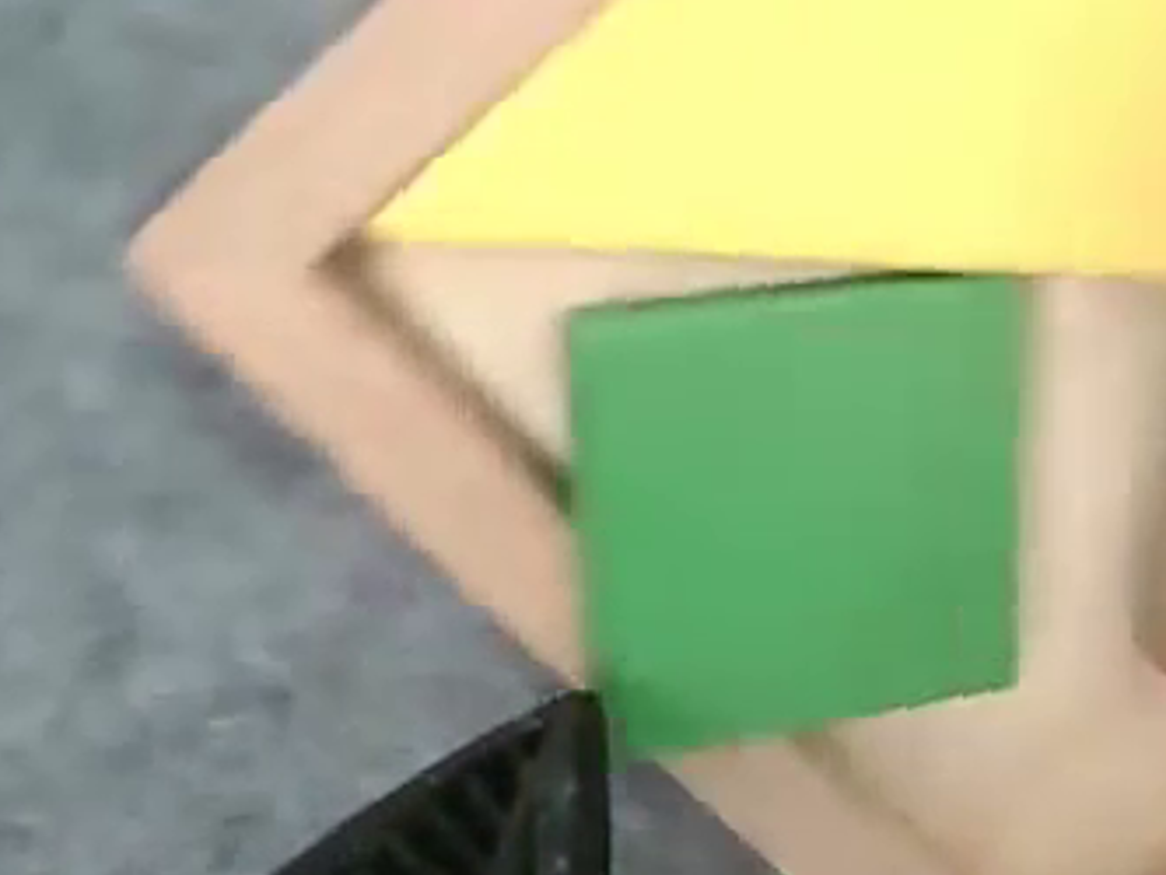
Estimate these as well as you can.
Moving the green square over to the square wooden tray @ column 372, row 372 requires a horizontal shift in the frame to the left.
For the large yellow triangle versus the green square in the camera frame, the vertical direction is up.
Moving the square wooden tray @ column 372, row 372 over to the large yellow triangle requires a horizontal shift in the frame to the right.
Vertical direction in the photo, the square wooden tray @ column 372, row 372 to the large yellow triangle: up.
